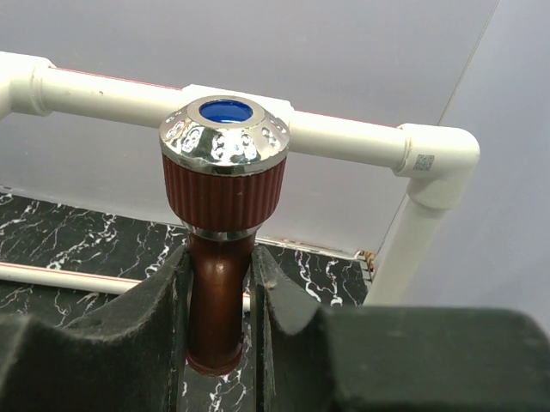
Q1. Let me know the depth of the point at x=411, y=52.
A1. 588 mm

Q2. The point at x=493, y=93 is how far from the camera?
A2. 507 mm

Q3. Measure the point at x=345, y=238 to the point at x=284, y=67, straight line.
A3. 363 mm

Q4. How far from the camera would you say the point at x=442, y=148 is?
A4. 225 mm

Q5. As seen in the photo, which lies farther from the camera: the point at x=345, y=238 or the point at x=247, y=393?
A5. the point at x=345, y=238

Q6. The point at x=284, y=67 and the point at x=353, y=241: how much farther off is the second one?
A6. 178 mm

